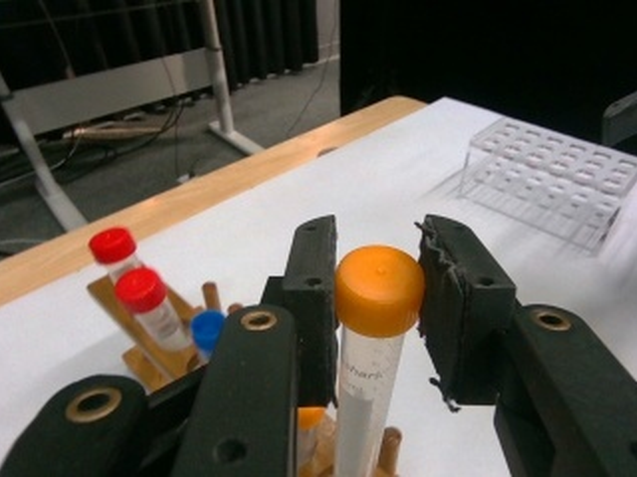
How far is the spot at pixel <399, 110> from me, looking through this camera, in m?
About 0.732 m.

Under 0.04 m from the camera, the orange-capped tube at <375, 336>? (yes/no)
No.

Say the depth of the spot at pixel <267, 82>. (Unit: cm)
About 256.9 cm.

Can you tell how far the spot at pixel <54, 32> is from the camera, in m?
About 1.650 m.

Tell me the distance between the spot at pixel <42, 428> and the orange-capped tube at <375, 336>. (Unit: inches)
About 2.4 in.

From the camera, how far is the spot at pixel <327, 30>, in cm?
About 276.3 cm.

